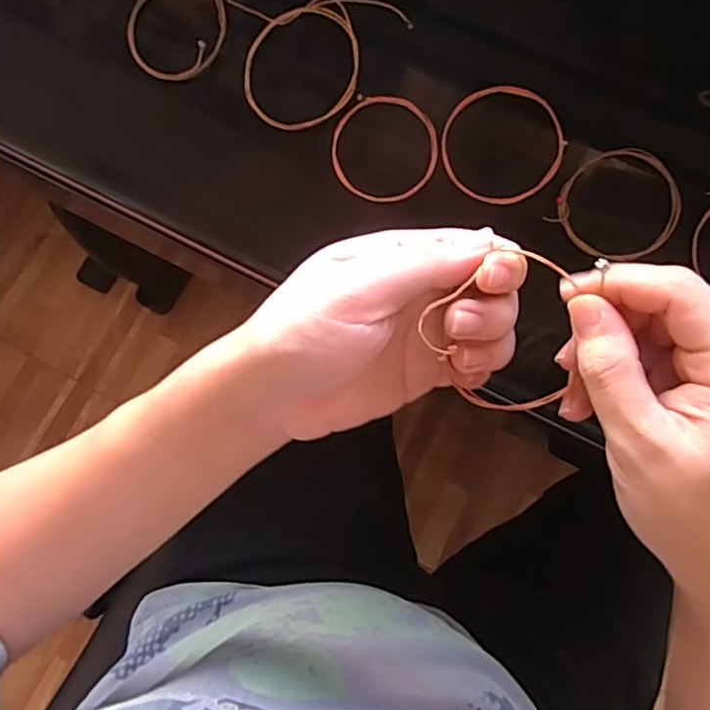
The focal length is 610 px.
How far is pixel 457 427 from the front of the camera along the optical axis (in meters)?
1.069

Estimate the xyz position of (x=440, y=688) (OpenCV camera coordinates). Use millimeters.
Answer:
(51, 190, 355)

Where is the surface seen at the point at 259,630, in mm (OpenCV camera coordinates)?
(-52, 155, 357)

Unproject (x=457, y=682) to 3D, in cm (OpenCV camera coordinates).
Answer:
(6.4, 19.6, 37.3)

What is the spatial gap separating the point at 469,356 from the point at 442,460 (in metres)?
0.867

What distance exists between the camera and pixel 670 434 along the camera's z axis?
0.666 feet

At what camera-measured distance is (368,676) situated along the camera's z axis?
1.094 feet

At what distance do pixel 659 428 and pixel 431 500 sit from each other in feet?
2.948

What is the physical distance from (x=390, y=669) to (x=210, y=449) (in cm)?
18.2

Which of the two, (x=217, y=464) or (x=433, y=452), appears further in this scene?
(x=433, y=452)

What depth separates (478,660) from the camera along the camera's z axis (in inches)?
16.66

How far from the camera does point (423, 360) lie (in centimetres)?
26.6

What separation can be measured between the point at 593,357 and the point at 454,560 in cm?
42.1

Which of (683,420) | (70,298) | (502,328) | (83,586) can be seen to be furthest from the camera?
(70,298)

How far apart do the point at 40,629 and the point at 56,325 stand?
100.8cm

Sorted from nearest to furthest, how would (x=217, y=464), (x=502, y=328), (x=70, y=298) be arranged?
1. (x=502, y=328)
2. (x=217, y=464)
3. (x=70, y=298)

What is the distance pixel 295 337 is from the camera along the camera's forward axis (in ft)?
0.713

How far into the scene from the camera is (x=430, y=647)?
39.5cm

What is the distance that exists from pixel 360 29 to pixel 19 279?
1.009 metres

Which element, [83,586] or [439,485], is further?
[439,485]

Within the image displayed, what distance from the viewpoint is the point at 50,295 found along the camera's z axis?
119.7 centimetres

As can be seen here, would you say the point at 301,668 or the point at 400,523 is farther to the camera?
the point at 400,523

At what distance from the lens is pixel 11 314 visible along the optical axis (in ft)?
3.958
